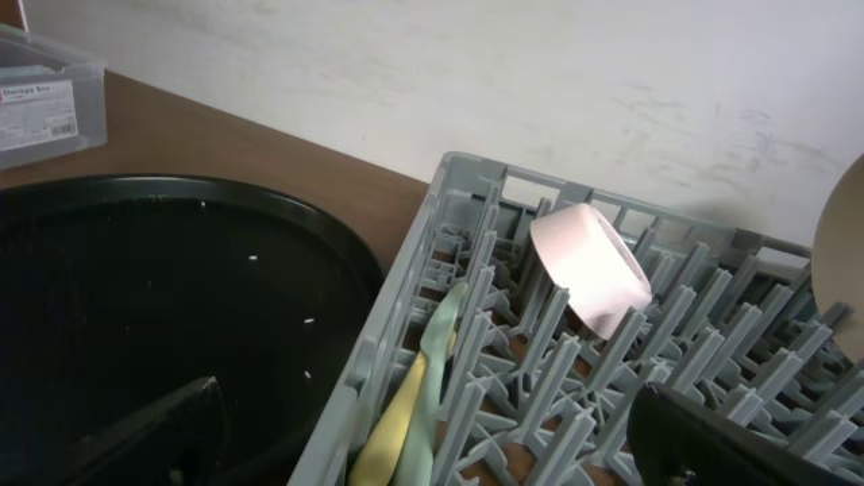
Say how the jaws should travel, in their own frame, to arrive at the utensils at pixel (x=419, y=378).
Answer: left 0.007 m, then down 0.126 m, then forward 0.148 m
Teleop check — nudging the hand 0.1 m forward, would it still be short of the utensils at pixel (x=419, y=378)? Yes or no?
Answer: yes
